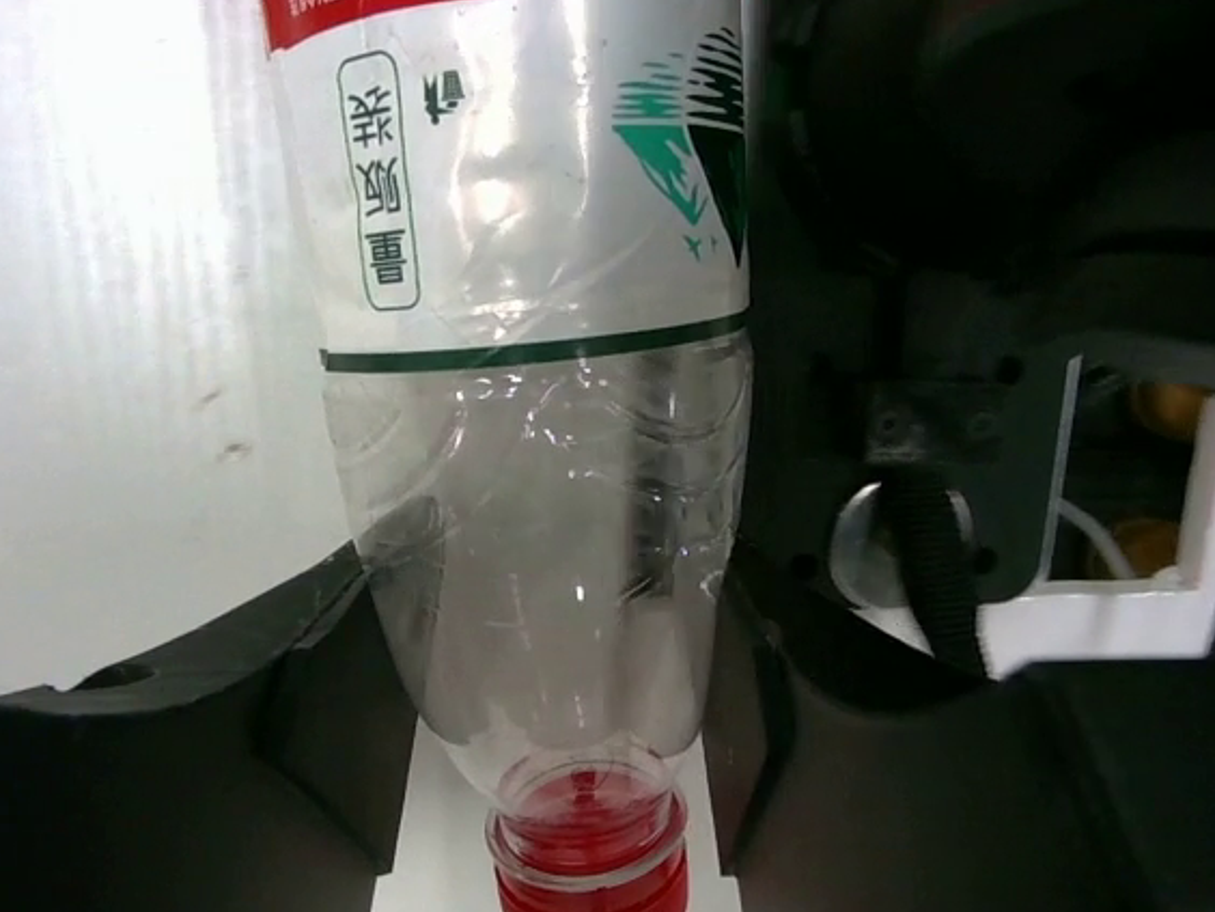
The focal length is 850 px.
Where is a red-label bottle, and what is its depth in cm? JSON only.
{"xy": [539, 440], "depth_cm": 9.6}
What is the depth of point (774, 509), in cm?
16.2
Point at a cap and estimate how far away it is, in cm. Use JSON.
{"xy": [587, 885], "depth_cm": 12.1}
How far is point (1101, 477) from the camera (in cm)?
18.3
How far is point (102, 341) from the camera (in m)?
0.144
